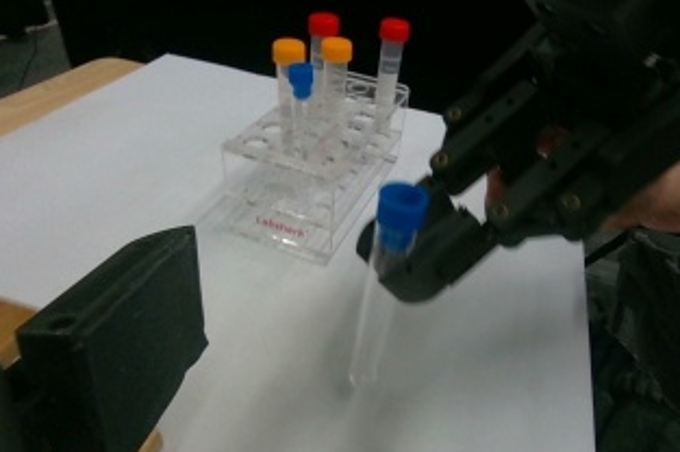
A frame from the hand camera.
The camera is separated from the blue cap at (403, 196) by 6.5 in.
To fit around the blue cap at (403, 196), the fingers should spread 0.6 in.
